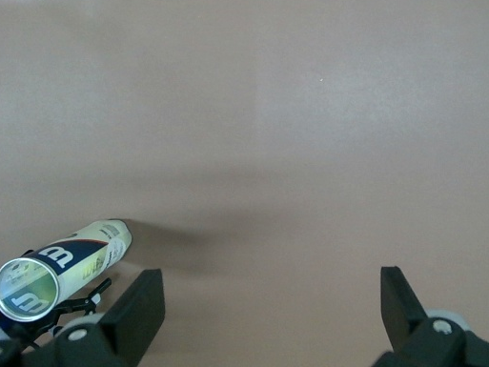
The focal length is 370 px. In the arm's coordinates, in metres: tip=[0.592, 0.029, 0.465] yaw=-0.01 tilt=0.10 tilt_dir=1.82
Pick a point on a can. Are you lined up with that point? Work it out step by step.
Can: at (41, 278)
Spot straight below the gripper: (295, 169)
Gap right in the image ~ -0.320 m
Gap up in the image ~ -0.117 m
Image right, in the arm's axes = (cos(yaw), sin(yaw)) = (cos(-0.01), sin(-0.01)) = (1.000, -0.010)
Image up, in the arm's axes = (-sin(yaw), cos(yaw)) = (0.010, 1.000)
Move = gap right * image right + gap up * image up = -0.320 * (1.000, -0.010) + (-0.117) * (0.010, 1.000) = (-0.321, -0.114) m
Target = tip + move = (0.592, 0.029) + (-0.321, -0.114) = (0.271, -0.085) m
Length of the move = sqrt((-0.321)**2 + (-0.114)**2) = 0.341 m
Lined up (within 0.02 m)? 0.341 >= 0.02, so no
